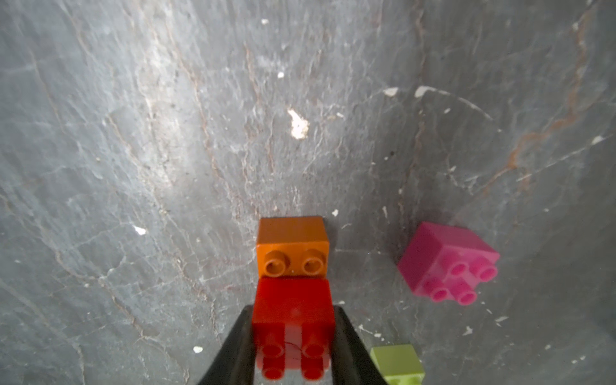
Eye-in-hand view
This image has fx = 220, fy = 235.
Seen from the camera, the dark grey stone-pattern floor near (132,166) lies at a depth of 0.09 meters.
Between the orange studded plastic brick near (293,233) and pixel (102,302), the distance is 0.12 meters.
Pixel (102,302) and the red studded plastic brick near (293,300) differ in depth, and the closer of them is the red studded plastic brick near (293,300).
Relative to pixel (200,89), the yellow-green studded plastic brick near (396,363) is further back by 0.08 meters.
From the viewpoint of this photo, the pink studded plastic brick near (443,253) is 0.10 meters away.
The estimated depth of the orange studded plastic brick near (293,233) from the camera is 0.10 meters.
